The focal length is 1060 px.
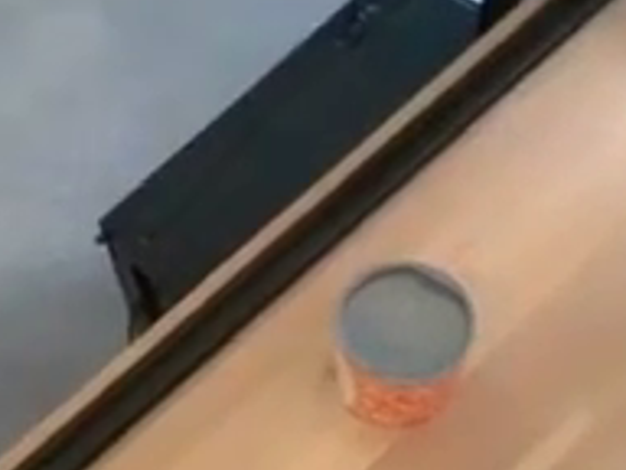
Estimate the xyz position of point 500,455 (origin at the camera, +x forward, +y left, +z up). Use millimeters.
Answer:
(547, -89, -109)

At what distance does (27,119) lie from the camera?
1.727 m

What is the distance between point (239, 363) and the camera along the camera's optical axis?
1.876ft

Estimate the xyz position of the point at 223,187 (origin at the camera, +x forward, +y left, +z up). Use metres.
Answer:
(1.043, 0.090, 0.045)

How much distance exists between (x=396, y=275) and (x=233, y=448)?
0.120 m

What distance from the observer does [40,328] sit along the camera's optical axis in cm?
151.9

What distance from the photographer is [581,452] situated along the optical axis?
0.548 meters

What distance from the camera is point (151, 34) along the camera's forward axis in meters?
1.812

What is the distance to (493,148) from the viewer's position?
640 millimetres

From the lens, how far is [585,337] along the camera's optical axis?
1.902 feet

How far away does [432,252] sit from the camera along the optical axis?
23.88 inches

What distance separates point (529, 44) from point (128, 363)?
299 millimetres

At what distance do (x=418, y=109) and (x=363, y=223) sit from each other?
74 mm

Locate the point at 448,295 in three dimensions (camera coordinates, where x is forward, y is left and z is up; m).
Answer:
(0.531, -0.061, -0.030)

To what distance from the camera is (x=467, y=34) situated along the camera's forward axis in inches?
44.54
